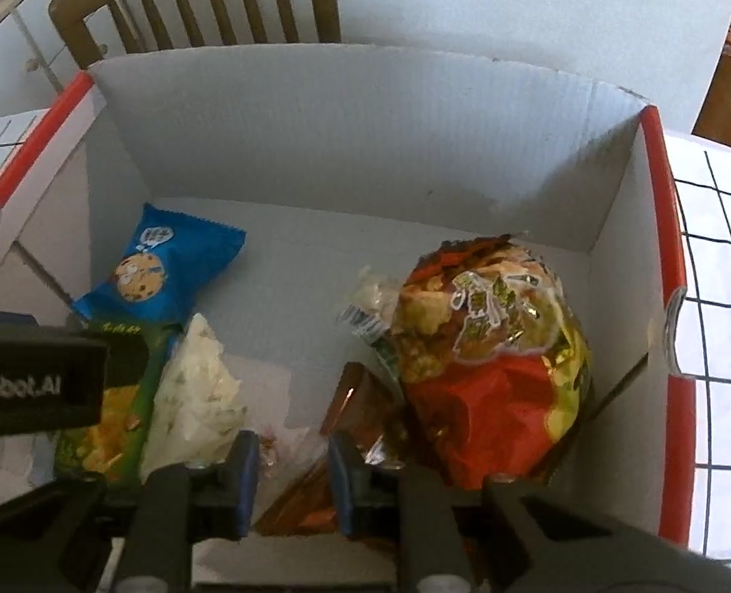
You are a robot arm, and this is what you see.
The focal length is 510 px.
Give an estimate of the distance between the surface at 265,394 and the surface at 170,554.
About 0.182 m.
Give an estimate of the distance between the surface at 13,4 and the surface at 454,98.
About 0.803 m.
Give an estimate of the distance between the surface at 149,426 and the surface at 641,92.
About 1.180 m.
Need the closer of the surface at 170,554 and the surface at 265,394 to the camera.
the surface at 170,554
